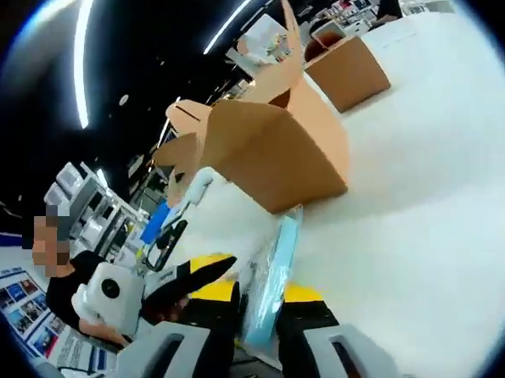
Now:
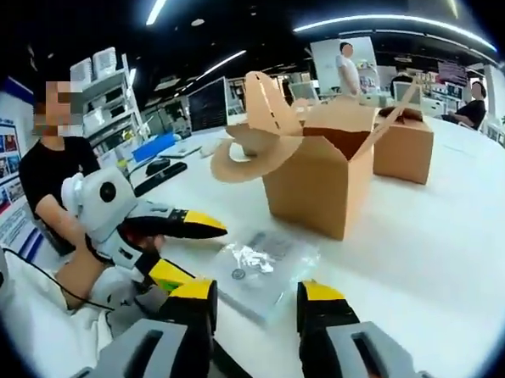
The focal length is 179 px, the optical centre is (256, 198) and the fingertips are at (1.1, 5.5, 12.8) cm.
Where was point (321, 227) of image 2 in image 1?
[318, 194]
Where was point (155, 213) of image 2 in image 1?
[164, 280]
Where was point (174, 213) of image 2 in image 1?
[179, 270]
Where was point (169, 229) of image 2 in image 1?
[185, 286]
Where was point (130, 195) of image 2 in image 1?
[133, 279]
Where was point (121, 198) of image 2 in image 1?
[127, 286]
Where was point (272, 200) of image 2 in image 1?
[262, 201]
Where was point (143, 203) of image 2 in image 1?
[150, 279]
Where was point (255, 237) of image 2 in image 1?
[264, 244]
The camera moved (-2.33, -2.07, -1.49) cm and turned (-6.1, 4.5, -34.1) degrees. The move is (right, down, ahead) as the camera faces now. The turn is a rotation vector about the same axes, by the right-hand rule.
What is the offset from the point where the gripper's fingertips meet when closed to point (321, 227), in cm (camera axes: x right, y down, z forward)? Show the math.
Match in image 1: (318, 194)
Lens distortion: small
With the camera's turn undone = (318, 194) rotated by (6.1, -4.5, 34.1) degrees = (301, 207)
Shift in x = 301 − 321 = -20 px
Pixels from centre = 301 − 256 = 45 px
Depth = (focal length × move right − pixels from centre × move ahead) ÷ shift = (179 × (-2.33) − 45 × (-1.49)) ÷ (-20) = (-417.07 − (-67.05)) ÷ (-20) = -350.02 ÷ (-20) = 17.5 cm
Right of the camera ≈ 6.7 cm
Down from the camera ≈ 3.0 cm
Offset = (right, down, depth) − fingertips = (6.7, 3.0, 17.5) − (1.1, 5.5, 12.8) = (5.6, -2.5, 4.7) cm
Between the fingers? no
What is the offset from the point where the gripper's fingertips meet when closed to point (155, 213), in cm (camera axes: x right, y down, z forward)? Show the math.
Match in image 1: (164, 280)
Lens distortion: too large to triangulate
Estimated depth ≈ 18.6 cm
Right of the camera ≈ -11.8 cm
Down from the camera ≈ 1.7 cm
Offset = (right, down, depth) − fingertips = (-11.8, 1.7, 18.6) − (1.1, 5.5, 12.8) = (-12.9, -3.8, 5.8) cm
Between the fingers? no
